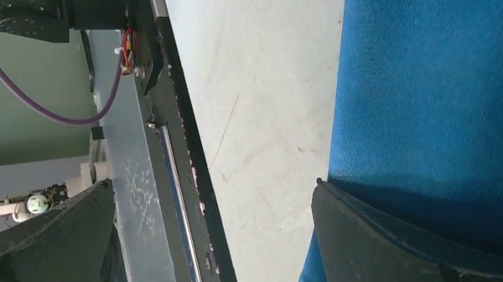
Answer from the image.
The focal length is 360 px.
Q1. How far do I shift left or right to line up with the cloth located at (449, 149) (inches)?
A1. 2.5 inches to the right

